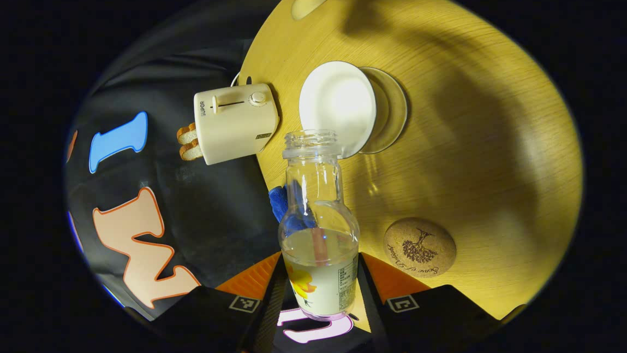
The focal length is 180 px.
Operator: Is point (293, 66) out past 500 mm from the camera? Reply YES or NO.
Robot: NO
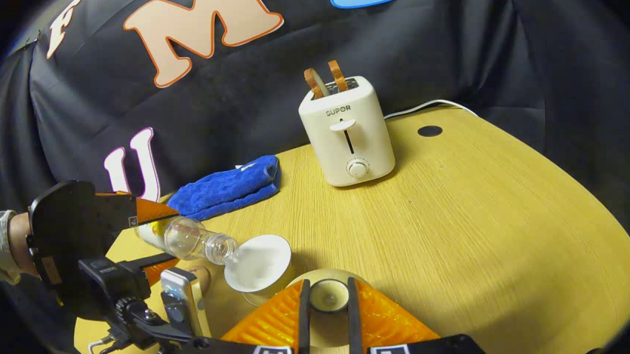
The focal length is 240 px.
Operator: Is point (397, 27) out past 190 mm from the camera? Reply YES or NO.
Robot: YES
